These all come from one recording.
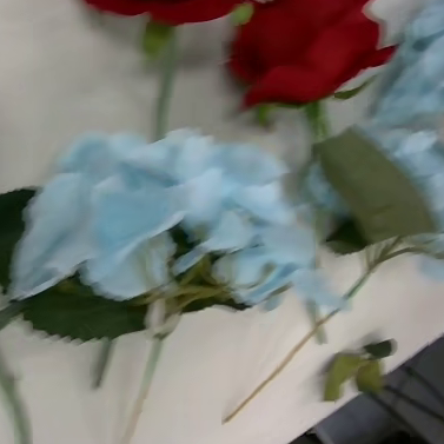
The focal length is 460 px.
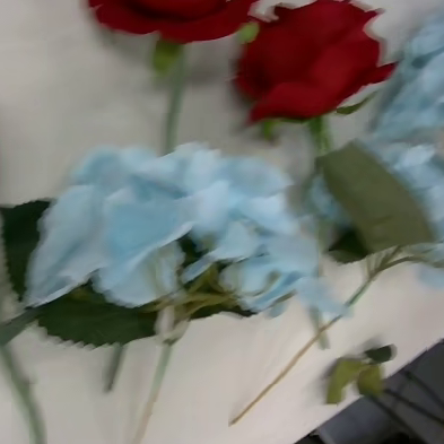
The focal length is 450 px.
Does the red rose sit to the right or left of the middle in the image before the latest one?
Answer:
Right.
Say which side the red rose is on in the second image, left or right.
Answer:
Right.
